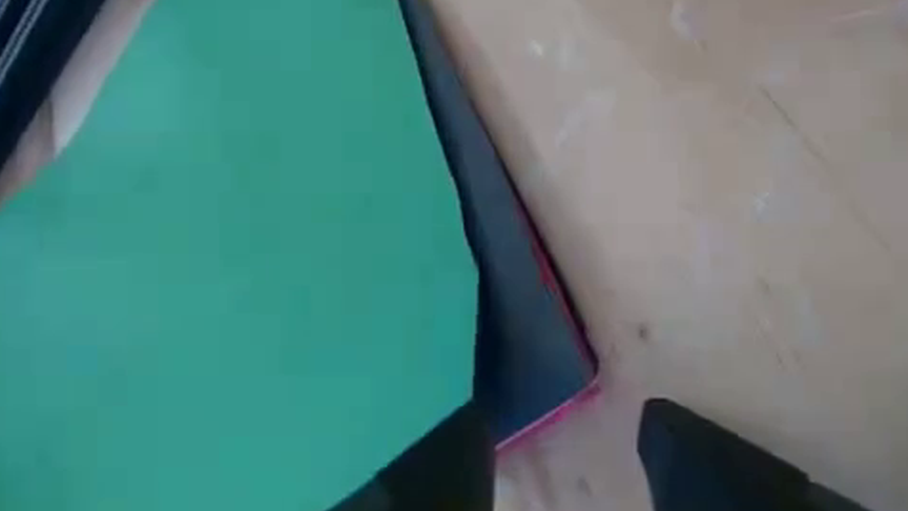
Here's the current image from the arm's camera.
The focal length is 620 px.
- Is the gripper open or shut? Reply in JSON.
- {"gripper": "open"}
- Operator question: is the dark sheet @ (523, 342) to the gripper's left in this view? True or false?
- True.
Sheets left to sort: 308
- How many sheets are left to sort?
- There are 308 sheets left to sort.
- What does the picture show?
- A green sheet lies over a dark piece with pinkish-red edges on a pale, marked surface, with dark gripper fingers at the bottom.
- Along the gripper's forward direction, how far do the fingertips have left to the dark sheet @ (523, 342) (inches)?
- 1 in.
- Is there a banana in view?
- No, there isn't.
